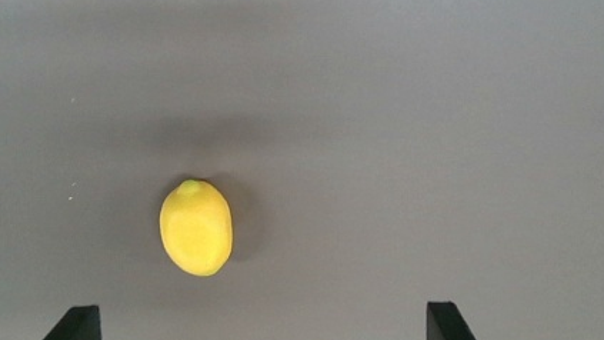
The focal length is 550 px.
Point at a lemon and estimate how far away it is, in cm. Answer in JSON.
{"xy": [196, 226], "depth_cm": 48.1}
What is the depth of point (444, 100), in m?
0.500
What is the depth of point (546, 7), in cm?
47.7
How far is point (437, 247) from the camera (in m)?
0.537
